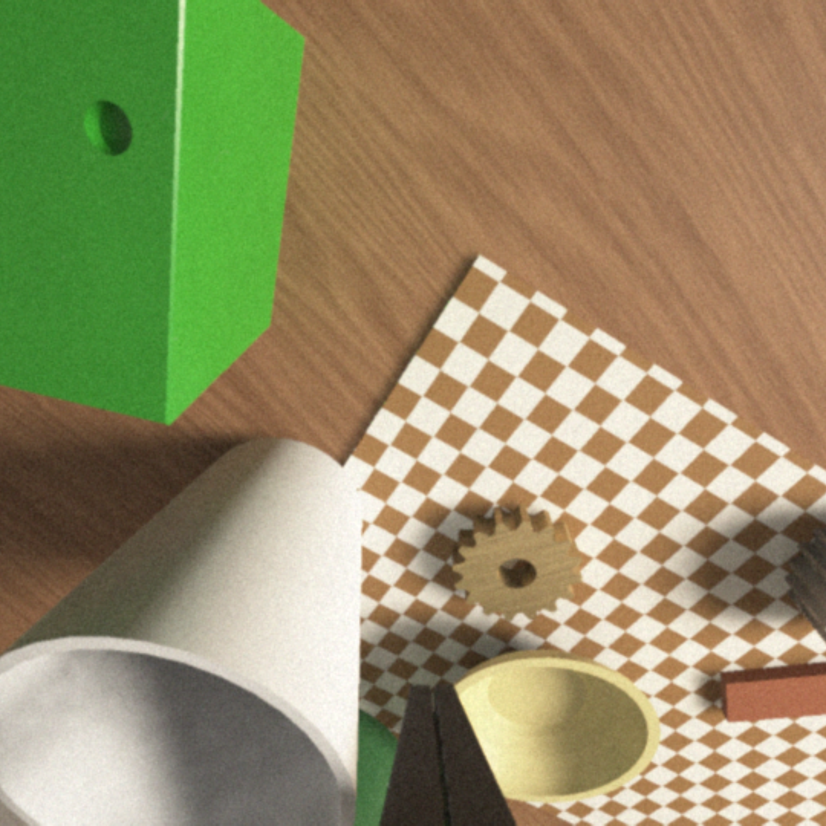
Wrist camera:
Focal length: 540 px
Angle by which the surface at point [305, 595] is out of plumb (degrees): 7°
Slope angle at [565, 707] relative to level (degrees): 0°
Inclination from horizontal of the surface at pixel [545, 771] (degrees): 47°
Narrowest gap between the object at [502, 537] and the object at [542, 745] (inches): 0.4 in
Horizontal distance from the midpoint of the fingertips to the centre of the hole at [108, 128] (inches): 5.8 in
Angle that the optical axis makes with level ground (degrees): 64°
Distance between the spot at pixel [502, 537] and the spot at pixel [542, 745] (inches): 4.4 in
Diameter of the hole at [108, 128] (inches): 0.3 in
